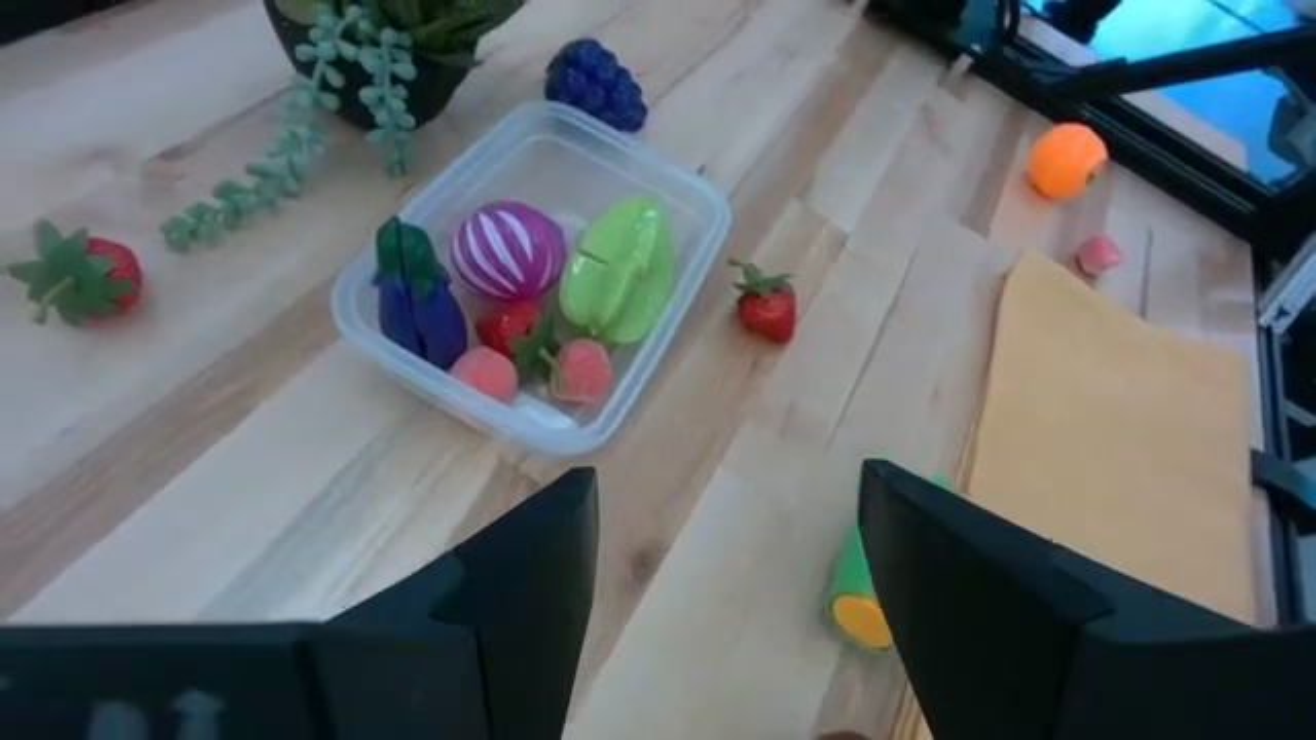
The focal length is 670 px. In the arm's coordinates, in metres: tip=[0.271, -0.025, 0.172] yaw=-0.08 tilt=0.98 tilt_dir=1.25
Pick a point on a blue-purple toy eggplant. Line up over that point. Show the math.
Blue-purple toy eggplant: at (422, 319)
Where the gripper would land: (531, 675)
Gap right in the picture ≈ -0.065 m
Gap up in the picture ≈ 0.117 m
Picture right, in the arm's axes = (cos(yaw), sin(yaw)) = (cos(-0.08), sin(-0.08)) = (0.997, -0.080)
Picture up, in the arm's axes = (-sin(yaw), cos(yaw)) = (0.080, 0.997)
Move = gap right × picture right + gap up × picture up = -0.065 × (0.997, -0.080) + 0.117 × (0.080, 0.997) = (-0.055, 0.122) m
New position = tip + move = (0.271, -0.025) + (-0.055, 0.122) = (0.216, 0.097) m
Length of the move = √((-0.055)² + 0.122²) = 0.134 m
Lined up to begin with (within 0.02 m)? 0.134 ≥ 0.02, so no
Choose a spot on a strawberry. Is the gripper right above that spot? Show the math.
Strawberry: at (765, 305)
Where the gripper would land: (531, 675)
Gap right in the picture ≈ 0.098 m
Gap up in the picture ≈ 0.180 m
Picture right, in the arm's axes = (cos(yaw), sin(yaw)) = (cos(-0.08), sin(-0.08)) = (0.997, -0.080)
Picture up, in the arm's axes = (-sin(yaw), cos(yaw)) = (0.080, 0.997)
Move = gap right × picture right + gap up × picture up = 0.098 × (0.997, -0.080) + 0.180 × (0.080, 0.997) = (0.112, 0.172) m
New position = tip + move = (0.271, -0.025) + (0.112, 0.172) = (0.383, 0.147) m
Length of the move = √(0.112² + 0.172²) = 0.205 m
Lined up (within 0.02 m)? 0.205 ≥ 0.02, so no
